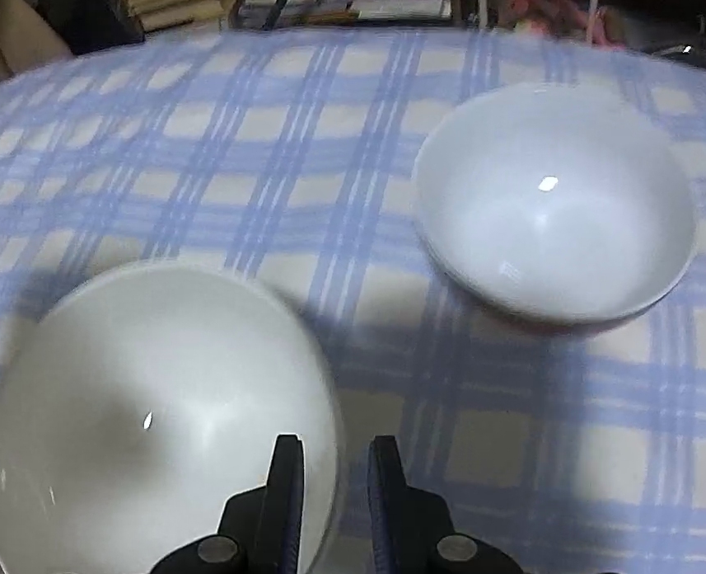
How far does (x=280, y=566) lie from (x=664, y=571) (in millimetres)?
159

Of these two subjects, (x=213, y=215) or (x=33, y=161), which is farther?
(x=33, y=161)

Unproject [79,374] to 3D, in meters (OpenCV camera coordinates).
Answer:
(-0.098, 0.030, 0.161)

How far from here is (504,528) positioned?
0.167m

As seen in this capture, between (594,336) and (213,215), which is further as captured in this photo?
(213,215)

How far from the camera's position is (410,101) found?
279 mm

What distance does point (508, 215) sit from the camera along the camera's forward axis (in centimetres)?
23.2

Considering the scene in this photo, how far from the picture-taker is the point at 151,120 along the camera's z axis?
31.2 cm

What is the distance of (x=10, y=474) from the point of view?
0.149 meters

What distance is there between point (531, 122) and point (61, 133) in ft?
1.102

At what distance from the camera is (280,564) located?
7.2 cm

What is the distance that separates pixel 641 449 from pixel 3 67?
50.01 inches

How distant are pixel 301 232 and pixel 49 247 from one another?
16.2 centimetres

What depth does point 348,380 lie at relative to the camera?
0.204m

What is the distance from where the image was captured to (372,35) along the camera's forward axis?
0.330 m

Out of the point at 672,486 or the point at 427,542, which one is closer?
the point at 427,542

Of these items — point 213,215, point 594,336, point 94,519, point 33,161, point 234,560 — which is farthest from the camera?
point 33,161

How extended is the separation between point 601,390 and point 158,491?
0.573 feet

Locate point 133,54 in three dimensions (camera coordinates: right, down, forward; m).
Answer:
(-0.187, -0.205, 0.381)

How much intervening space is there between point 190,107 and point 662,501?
1.112 feet

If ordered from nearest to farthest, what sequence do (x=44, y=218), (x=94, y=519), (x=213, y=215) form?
(x=94, y=519) → (x=213, y=215) → (x=44, y=218)

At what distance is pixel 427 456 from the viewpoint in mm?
186

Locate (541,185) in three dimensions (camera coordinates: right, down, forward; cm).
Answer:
(8.8, -4.8, 22.5)
